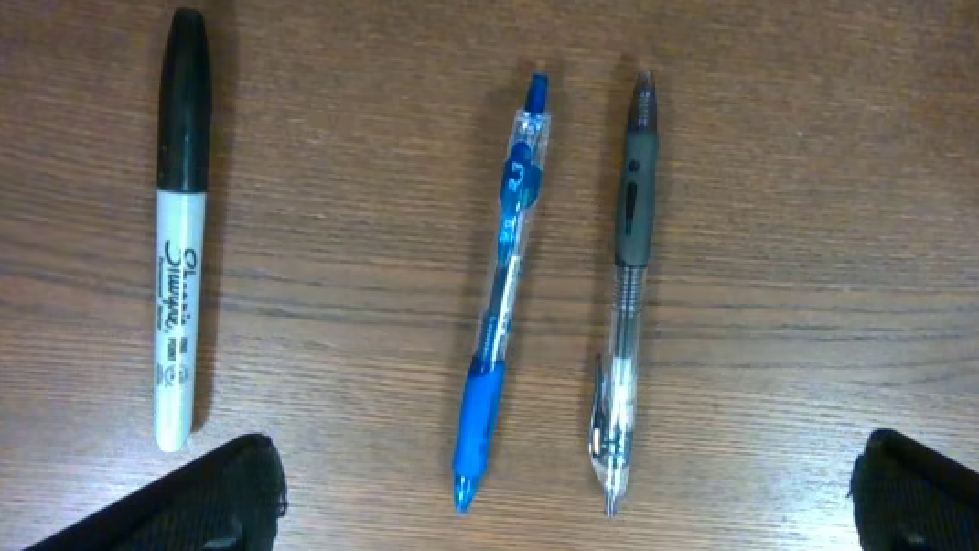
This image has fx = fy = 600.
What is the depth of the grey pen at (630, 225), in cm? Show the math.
Actual size ≈ 14.3 cm
Opposite edges: (605, 509), (645, 71)
Size in pixels = √((645 − 605)² + (509 − 71)²) = 440 px
Depth = focal length × actual size / size in pixels = 600 × 14.3 / 440 = 19.5 cm
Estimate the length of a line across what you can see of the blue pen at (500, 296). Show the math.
Actual size ≈ 14.5 cm
Opposite edges: (461, 511), (541, 74)
Size in pixels = √((541 − 461)² + (511 − 74)²) = 444 px
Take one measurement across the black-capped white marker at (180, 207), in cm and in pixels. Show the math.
Actual size ≈ 13.6 cm
Opposite edges: (169, 451), (190, 10)
Size in pixels = √((190 − 169)² + (451 − 10)²) = 441 px
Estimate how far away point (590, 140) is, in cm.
18.2
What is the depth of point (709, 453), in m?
0.206
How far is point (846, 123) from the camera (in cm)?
18.3
